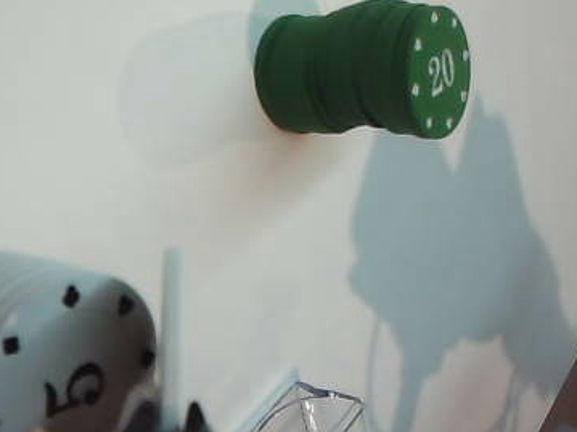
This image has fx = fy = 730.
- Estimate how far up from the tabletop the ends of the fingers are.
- The tool tip's height over the tabletop is 8.2 cm.
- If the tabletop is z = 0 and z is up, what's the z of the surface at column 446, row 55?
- Relative to the tabletop, the height of the surface at column 446, row 55 is 5.4 cm.
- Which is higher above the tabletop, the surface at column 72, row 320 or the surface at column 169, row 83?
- The one that's higher is the surface at column 72, row 320.
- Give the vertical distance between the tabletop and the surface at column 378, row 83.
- The surface at column 378, row 83 is 4.5 cm above the tabletop.
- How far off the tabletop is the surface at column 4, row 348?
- Measured up from the tabletop, the surface at column 4, row 348 is at 5.1 cm.
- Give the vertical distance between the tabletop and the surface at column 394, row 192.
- Measured up from the tabletop, the surface at column 394, row 192 is at 0.0 cm.
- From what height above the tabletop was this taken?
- The camera is 14.9 cm above the tabletop.
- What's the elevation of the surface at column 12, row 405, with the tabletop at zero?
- The surface at column 12, row 405 is 5.2 cm above the tabletop.
